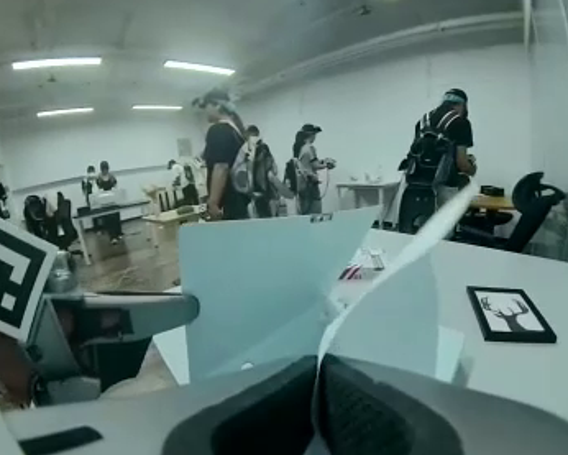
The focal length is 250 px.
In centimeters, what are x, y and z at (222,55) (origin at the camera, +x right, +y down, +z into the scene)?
(-123.5, -324.9, 419.7)

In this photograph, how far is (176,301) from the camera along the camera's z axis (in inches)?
8.33

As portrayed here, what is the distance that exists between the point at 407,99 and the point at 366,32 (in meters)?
1.238

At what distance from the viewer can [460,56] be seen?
7.725 ft

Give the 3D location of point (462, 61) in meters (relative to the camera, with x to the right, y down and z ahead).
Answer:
(2.204, -2.181, 2.361)

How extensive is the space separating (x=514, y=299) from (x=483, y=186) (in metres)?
2.304

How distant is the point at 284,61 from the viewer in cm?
421.5

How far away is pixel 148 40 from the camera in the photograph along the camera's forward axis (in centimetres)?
343.5

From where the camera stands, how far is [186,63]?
3.487m

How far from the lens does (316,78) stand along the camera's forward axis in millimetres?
4131

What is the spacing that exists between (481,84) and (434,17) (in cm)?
112.0

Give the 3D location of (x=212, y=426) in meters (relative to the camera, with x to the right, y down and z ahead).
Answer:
(-0.022, 0.055, 0.058)

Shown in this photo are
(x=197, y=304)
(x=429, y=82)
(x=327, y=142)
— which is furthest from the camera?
(x=327, y=142)

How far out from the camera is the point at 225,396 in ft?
0.232

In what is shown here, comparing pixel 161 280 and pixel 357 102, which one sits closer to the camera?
pixel 161 280

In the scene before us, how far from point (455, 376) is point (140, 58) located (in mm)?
5753

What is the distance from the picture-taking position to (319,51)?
3694 millimetres

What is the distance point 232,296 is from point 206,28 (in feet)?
15.276

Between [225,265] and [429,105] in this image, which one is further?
[429,105]

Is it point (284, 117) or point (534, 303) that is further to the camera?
point (284, 117)

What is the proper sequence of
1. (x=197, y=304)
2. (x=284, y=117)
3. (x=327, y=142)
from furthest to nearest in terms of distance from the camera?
(x=284, y=117) → (x=327, y=142) → (x=197, y=304)

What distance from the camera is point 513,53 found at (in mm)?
1861

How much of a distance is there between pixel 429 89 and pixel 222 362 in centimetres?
381.4
